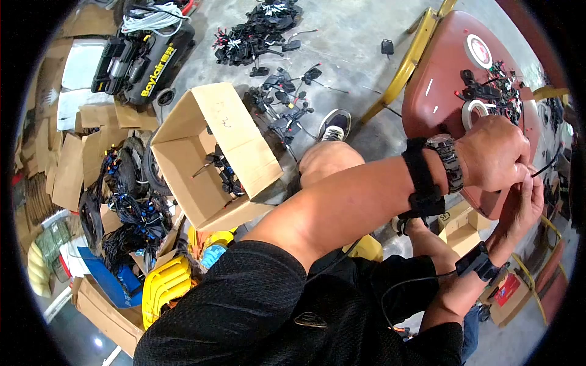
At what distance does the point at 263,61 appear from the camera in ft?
2.16

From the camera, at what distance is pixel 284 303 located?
0.484 feet

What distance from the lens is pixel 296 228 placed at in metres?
0.20

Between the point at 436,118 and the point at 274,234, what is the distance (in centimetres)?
28.5

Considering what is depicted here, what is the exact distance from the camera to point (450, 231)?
678 millimetres

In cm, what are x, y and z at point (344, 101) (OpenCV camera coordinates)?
(18.1, -32.8, 65.9)

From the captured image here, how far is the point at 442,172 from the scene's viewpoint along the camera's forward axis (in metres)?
0.14

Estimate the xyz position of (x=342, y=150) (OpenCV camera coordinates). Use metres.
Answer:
(0.066, -0.053, 0.271)

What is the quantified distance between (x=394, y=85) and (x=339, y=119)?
0.34 meters

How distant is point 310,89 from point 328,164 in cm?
52.4

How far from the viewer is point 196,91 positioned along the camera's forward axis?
462mm

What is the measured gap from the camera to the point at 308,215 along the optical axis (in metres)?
0.20

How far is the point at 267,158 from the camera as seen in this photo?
0.58m

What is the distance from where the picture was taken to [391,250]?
80.7 cm

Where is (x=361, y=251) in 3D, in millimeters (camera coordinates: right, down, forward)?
(182, 187, 495)

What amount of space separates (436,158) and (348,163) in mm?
124

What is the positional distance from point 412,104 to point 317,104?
48.8 cm
